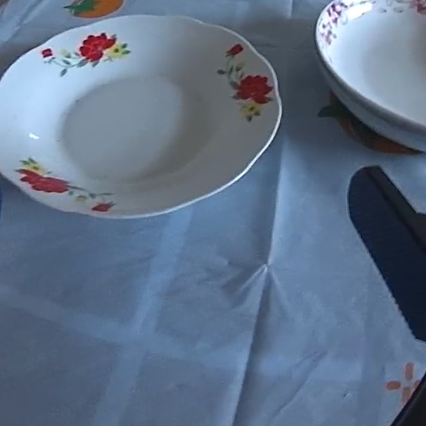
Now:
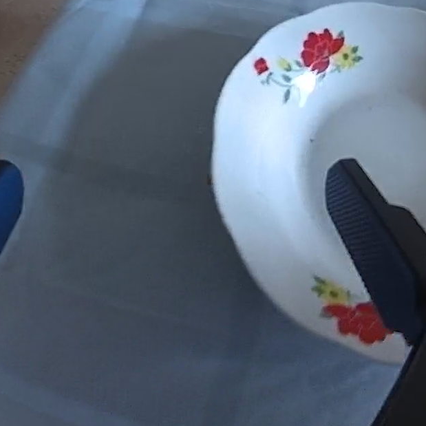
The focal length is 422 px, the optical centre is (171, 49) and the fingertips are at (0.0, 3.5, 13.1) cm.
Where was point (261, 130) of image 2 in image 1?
[36, 92]
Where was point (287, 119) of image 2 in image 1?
[59, 86]
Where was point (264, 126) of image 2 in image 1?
[39, 90]
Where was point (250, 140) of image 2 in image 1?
[24, 93]
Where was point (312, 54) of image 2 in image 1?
[88, 48]
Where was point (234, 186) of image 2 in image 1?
[0, 124]
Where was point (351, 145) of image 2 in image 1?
[103, 105]
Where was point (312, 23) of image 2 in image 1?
[92, 29]
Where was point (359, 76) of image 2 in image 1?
[126, 63]
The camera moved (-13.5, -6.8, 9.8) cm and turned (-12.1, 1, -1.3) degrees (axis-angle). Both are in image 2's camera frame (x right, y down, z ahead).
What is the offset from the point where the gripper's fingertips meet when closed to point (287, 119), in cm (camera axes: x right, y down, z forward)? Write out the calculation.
In image 1: (59, 86)
Lens distortion: small
Without the rotation = (59, 86) rotated by (12.1, -1, 1.3) degrees = (51, -6)
Disparity in x = 51 − 287 = -236 px
Pixels from centre = 51 − 171 = -120 px
Depth = (focal length × move right − pixels from centre × move ahead) / disparity = (422 × (-13.5) − (-120) × 9.8) / (-236) = (-5697 − (-1176)) / (-236) = -4521 / (-236) = 19.2 cm
Right of the camera ≈ 5.4 cm
Down from the camera ≈ 3.3 cm
From the fingertips = (right, down, depth) − fingertips = (5.4, 3.3, 19.2) − (0.0, 3.5, 13.1) = (5.4, -0.2, 6.1) cm
Between the fingers? no
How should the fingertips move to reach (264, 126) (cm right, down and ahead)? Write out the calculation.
In image 1: (39, 90)
Lens distortion: small
Without the rotation = (39, 90) rotated by (12.1, -1, 1.3) degrees = (31, -3)
Disparity in x = 31 − 264 = -233 px
Pixels from centre = 31 − 171 = -140 px
Depth = (focal length × move right − pixels from centre × move ahead) / disparity = (422 × (-13.5) − (-140) × 9.8) / (-233) = (-5697 − (-1372)) / (-233) = -4325 / (-233) = 18.6 cm
Right of the camera = (x − centre x) × depth / focal length = (264 − 171) × 18.6 / 422 = 4.1 cm
Down from the camera = (y − centre y) × depth / focal length = (126 − 49) × 18.6 / 422 = 3.4 cm
From the fingertips = (right, down, depth) − fingertips = (4.1, 3.4, 18.6) − (0.0, 3.5, 13.1) = (4.1, -0.1, 5.5) cm
Between the fingers? no
